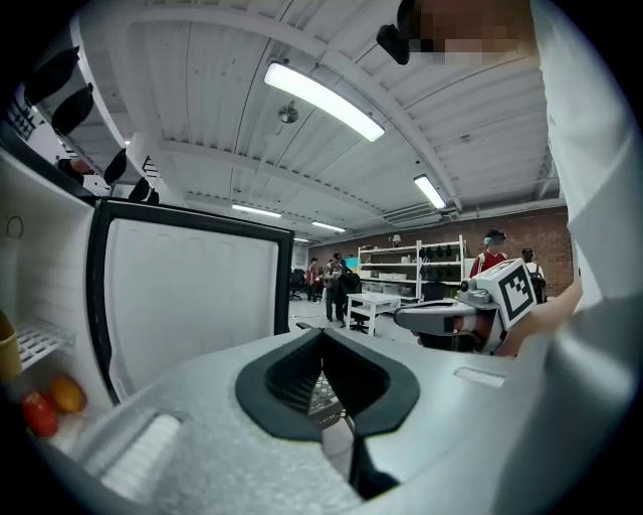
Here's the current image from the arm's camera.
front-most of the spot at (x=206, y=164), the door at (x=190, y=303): door at (x=190, y=303)
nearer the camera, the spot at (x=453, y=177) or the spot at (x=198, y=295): spot at (x=198, y=295)
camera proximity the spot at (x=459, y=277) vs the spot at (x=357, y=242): spot at (x=459, y=277)
